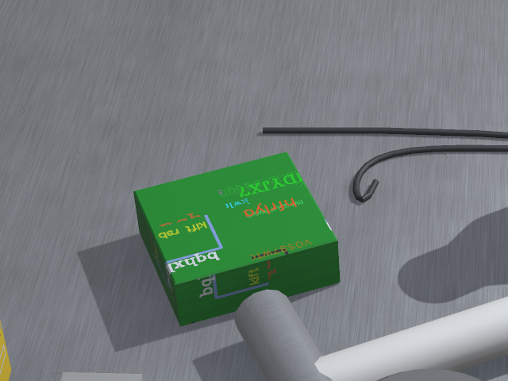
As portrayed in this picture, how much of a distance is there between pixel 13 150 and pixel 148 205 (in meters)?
0.120

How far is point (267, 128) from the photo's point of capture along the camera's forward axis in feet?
3.036

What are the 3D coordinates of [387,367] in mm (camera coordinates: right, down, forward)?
(58, 76, 756)

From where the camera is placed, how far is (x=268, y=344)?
0.769 m

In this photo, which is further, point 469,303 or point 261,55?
point 261,55

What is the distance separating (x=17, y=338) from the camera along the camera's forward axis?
81.9 cm

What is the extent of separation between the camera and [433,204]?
0.873 metres

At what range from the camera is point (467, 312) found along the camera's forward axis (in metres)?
0.775

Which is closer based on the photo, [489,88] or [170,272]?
[170,272]

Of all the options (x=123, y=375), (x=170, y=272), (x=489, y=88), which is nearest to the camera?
(x=123, y=375)

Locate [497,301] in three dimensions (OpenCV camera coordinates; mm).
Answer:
(108, 49, 780)

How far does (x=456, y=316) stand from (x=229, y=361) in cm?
10.6

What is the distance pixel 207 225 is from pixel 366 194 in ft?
0.303

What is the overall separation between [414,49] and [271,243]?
0.684ft

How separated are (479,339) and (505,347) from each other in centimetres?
1.3

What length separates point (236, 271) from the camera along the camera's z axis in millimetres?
806

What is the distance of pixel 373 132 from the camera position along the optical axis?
3.015 ft

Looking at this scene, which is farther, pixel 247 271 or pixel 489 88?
pixel 489 88

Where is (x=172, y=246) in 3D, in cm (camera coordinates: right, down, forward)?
(-3.8, 2.6, 81.9)

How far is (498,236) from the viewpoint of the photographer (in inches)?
33.48

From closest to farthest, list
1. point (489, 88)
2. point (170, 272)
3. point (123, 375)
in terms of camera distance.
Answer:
point (123, 375) < point (170, 272) < point (489, 88)

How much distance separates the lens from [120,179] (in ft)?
2.973
